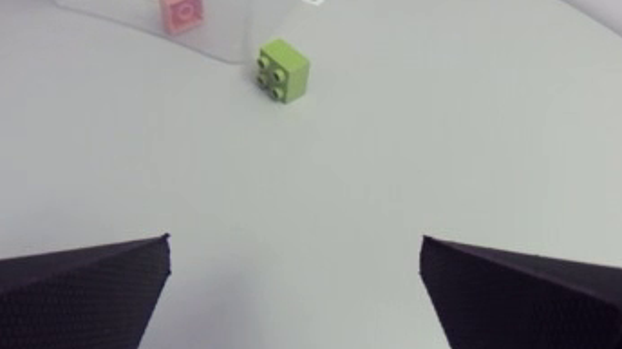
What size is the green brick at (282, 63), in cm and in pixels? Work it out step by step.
Actual span: about 4.3 cm
Edge pixels: (282, 40), (282, 102)
Apparent span = 102 - 40 = 62 px
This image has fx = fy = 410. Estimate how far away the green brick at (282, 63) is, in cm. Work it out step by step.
Depth = focal length * actual span / apparent span = 410 * 4.3 / 62 = 28.4 cm
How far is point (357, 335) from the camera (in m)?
0.195
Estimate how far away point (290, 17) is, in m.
0.353
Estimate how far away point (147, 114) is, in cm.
27.1
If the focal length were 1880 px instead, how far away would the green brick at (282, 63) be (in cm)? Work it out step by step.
Depth = focal length * actual span / apparent span = 1880 * 4.3 / 62 = 130.4 cm
